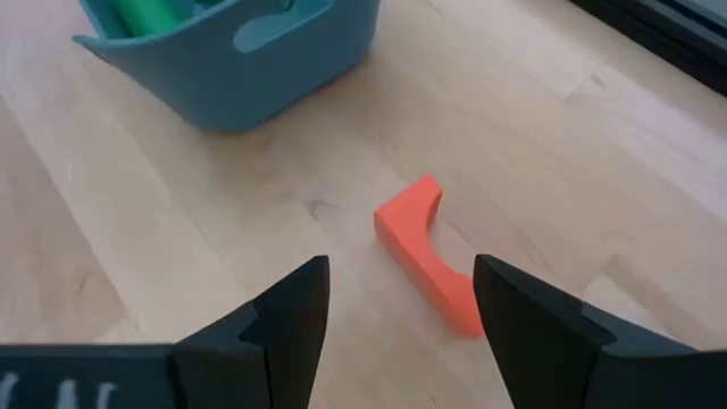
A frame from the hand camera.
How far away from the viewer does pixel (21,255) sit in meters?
About 0.183 m.
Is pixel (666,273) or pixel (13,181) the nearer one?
Pixel (666,273).
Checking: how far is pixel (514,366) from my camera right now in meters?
About 0.082 m.
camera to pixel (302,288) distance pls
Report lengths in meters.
About 0.080 m.
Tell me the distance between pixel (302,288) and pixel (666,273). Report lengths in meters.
About 0.167 m.
